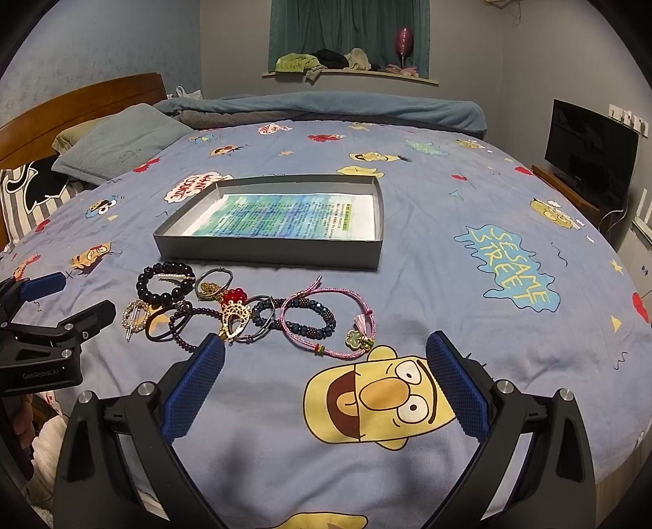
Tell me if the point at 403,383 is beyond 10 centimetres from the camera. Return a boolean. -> True
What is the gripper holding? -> The gripper in front isn't holding anything; its jaws are open and empty.
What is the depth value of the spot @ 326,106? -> 104.6 centimetres
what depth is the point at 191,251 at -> 28.2 centimetres
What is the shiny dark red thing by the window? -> It looks like a small balloon.
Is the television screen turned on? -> No, it's dark.
